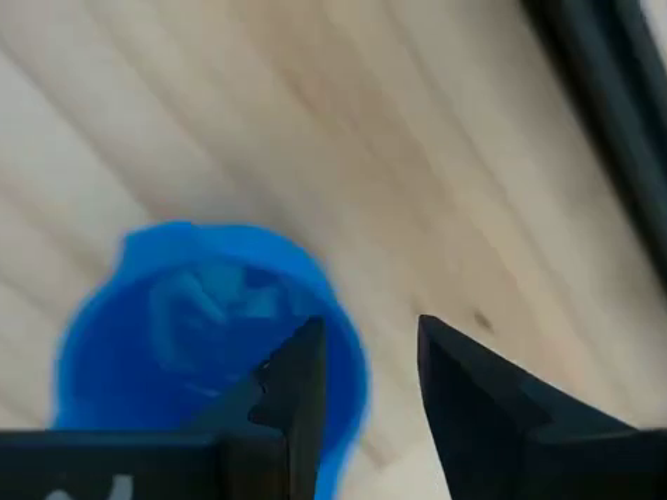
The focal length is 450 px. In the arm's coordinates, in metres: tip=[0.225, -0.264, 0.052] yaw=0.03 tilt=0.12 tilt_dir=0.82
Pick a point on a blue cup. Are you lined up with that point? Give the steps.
Blue cup: pixel (214, 288)
Where the gripper would land: (347, 261)
Gap right in the image ≈ -0.047 m
Gap up in the image ≈ -0.008 m
Image right, in the arm's axes = (cos(yaw), sin(yaw)) = (cos(0.03), sin(0.03)) = (1.000, 0.030)
Image up, in the arm's axes = (-sin(yaw), cos(yaw)) = (-0.030, 1.000)
Move = gap right * image right + gap up * image up = -0.047 * (1.000, 0.030) + (-0.008) * (-0.030, 1.000) = (-0.047, -0.009) m
New position = tip + move = (0.225, -0.264) + (-0.047, -0.009) = (0.178, -0.273) m
Length of the move = sqrt((-0.047)^2 + (-0.009)^2) = 0.048 m
Lined up (within 0.02 m)? 0.048 >= 0.02, so no
